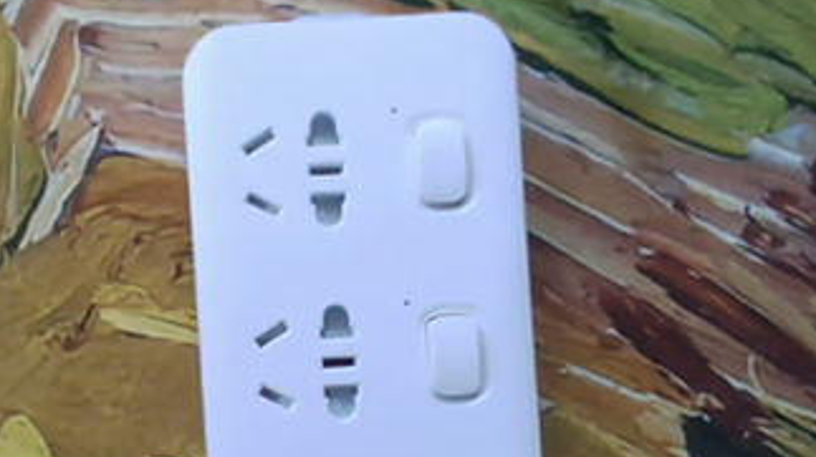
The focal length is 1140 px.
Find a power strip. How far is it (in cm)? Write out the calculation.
Pixel: (349, 109)
Endpoints: (202, 386), (532, 363)
Size in the image = sqrt((532 - 202)^2 + (386 - 363)^2) = 331 px
Real size ≈ 7.2 cm
Depth = focal length * real size / size in the image = 1140 * 7.2 / 331 = 24.8 cm
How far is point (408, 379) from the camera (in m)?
0.247
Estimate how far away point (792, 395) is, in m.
0.278
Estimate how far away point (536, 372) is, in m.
0.251
